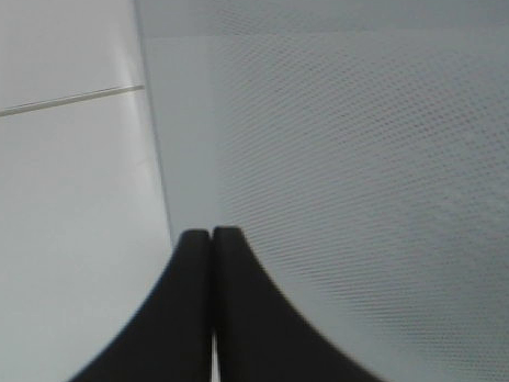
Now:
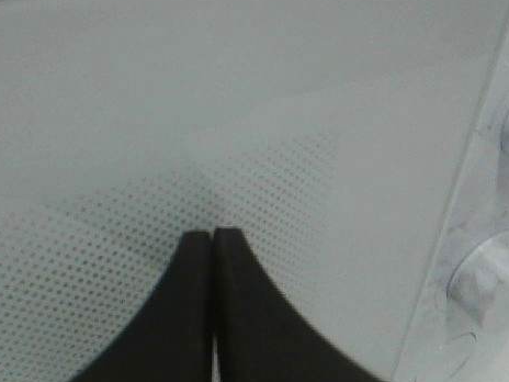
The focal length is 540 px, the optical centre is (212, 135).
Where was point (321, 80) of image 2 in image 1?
out of view
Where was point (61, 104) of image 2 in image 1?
out of view
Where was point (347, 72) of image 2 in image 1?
out of view
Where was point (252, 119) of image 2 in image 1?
out of view
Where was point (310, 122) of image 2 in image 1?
out of view
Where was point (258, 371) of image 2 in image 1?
on the gripper
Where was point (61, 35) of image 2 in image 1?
out of view
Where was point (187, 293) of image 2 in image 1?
on the gripper
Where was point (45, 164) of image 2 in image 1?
out of view
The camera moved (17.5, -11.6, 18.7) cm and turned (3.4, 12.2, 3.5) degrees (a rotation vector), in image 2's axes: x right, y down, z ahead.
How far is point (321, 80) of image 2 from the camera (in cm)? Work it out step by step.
In image 1: out of view, so can't triangulate
Estimated depth ≈ 12.5 cm
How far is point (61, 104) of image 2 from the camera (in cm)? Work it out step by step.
In image 1: out of view, so can't triangulate
Estimated depth ≈ 10.1 cm
